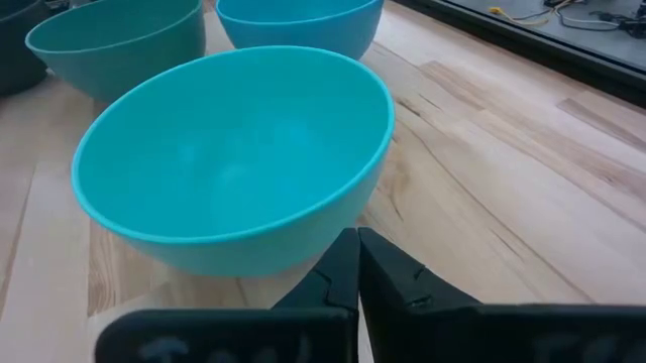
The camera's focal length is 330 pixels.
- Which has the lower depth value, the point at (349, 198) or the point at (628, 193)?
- The point at (349, 198)
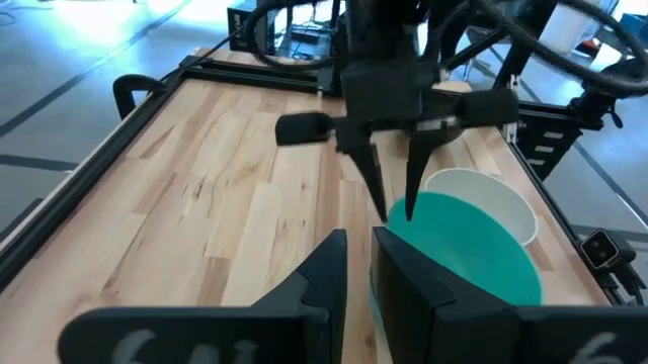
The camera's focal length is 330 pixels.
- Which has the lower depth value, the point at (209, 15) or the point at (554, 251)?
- The point at (554, 251)
